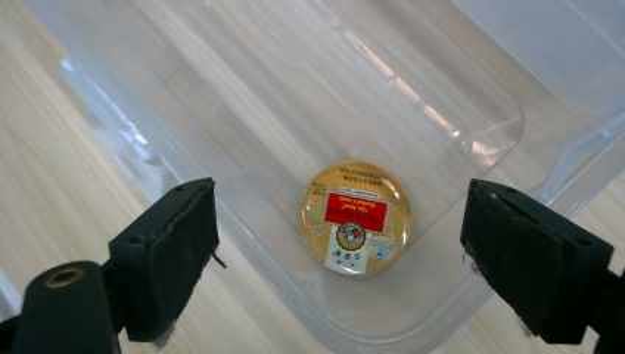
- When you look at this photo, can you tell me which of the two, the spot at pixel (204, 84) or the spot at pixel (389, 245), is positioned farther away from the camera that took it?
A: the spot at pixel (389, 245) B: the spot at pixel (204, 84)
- B
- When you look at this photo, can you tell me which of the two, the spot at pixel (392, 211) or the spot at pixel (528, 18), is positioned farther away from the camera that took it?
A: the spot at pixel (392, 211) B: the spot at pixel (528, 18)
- B
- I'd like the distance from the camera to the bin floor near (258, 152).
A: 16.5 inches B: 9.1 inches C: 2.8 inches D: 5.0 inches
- B
